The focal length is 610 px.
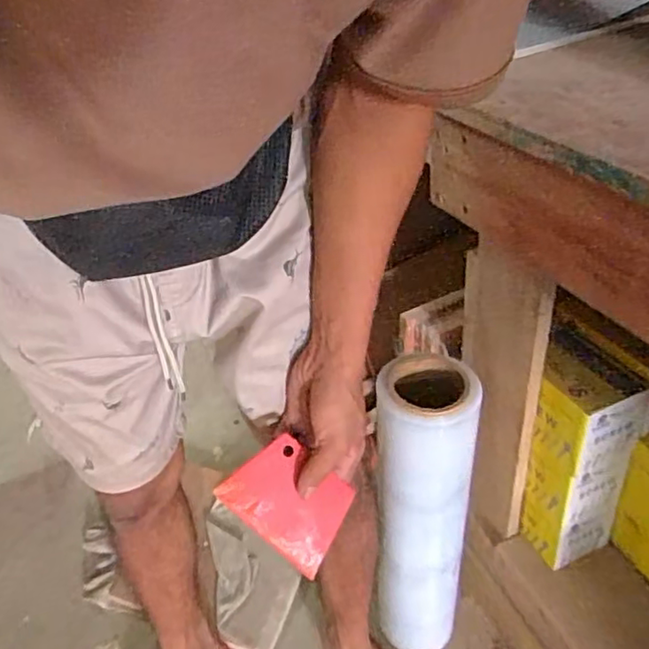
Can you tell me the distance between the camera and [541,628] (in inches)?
33.36

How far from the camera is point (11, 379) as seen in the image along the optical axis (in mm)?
1520

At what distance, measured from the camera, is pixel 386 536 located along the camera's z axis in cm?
79.2

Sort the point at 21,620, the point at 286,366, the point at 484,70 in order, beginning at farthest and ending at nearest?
the point at 21,620, the point at 286,366, the point at 484,70

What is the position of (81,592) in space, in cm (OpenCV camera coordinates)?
(-42.8, 46.8, 107.0)

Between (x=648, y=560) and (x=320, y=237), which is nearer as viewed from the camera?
(x=320, y=237)

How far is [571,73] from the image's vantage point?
0.65 m

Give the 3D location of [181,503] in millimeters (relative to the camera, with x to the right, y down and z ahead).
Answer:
(-184, 228, 786)

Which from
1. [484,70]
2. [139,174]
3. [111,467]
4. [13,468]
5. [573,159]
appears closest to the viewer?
[139,174]

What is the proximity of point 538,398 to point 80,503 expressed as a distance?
940mm

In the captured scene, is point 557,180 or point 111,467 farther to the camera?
point 111,467

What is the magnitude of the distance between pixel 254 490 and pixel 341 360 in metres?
0.14

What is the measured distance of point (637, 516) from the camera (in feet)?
2.65

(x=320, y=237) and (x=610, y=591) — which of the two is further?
(x=610, y=591)

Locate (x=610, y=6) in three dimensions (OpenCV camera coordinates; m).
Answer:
(0.351, -0.392, 0.748)

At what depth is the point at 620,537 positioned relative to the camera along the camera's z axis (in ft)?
2.80

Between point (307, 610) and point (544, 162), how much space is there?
82.2 cm

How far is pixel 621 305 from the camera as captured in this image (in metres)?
0.49

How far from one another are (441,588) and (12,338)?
0.65 metres

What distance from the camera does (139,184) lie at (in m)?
0.32

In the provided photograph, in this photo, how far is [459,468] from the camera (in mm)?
727

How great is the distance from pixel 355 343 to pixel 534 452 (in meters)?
0.37

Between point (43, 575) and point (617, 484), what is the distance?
0.96 metres
